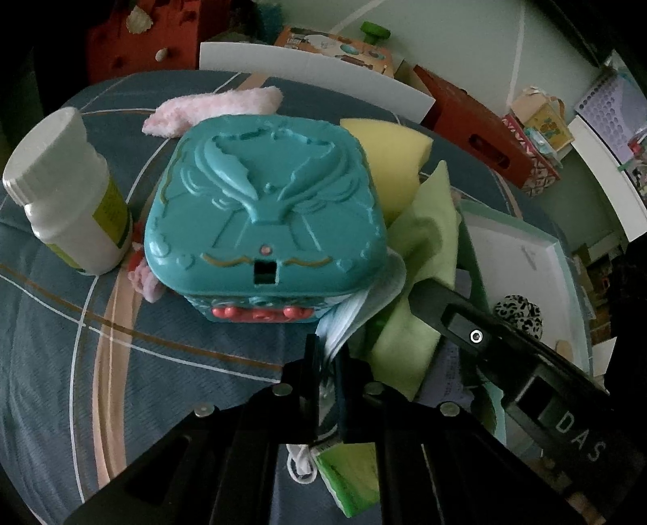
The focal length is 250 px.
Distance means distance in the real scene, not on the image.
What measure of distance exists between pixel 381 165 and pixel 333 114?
160 mm

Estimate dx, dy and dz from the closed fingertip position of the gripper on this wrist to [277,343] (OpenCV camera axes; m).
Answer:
(-0.025, 0.002, 0.004)

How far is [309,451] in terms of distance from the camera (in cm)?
10.3

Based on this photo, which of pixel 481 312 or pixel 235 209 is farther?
pixel 481 312

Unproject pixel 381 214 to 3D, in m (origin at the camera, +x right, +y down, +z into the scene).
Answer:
(0.020, -0.022, 0.081)

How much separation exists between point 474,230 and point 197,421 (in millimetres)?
279

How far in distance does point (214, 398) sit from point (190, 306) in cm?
5.4

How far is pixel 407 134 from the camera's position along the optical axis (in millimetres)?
157

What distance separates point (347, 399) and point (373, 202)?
0.065m

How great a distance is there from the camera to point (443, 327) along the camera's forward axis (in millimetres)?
97

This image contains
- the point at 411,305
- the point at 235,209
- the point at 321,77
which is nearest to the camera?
the point at 235,209

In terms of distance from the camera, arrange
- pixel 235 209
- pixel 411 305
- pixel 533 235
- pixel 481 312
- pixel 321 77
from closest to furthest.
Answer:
pixel 235 209, pixel 481 312, pixel 411 305, pixel 533 235, pixel 321 77

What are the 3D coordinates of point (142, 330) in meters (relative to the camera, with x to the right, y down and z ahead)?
(-0.103, 0.030, 0.113)

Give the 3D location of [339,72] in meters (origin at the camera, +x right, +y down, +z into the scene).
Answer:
(0.027, -0.319, 0.286)

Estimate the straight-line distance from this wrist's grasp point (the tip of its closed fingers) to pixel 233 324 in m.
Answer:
0.050

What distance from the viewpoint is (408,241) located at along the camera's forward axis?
0.115 meters

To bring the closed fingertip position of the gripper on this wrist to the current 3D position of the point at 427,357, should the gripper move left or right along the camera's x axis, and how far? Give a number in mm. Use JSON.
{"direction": "right", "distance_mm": 50}

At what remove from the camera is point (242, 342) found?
0.129 m

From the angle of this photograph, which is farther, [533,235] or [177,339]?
[533,235]

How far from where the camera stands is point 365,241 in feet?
0.242

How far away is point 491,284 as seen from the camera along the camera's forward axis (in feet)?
0.673

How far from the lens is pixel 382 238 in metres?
0.077

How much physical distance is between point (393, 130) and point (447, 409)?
0.181 metres

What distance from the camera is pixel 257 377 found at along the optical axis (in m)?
0.124

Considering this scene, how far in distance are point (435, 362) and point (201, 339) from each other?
127 millimetres

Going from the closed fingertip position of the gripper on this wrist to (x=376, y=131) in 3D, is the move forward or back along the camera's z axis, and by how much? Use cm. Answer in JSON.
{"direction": "forward", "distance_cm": 2.9}

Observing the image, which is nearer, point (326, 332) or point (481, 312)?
point (481, 312)
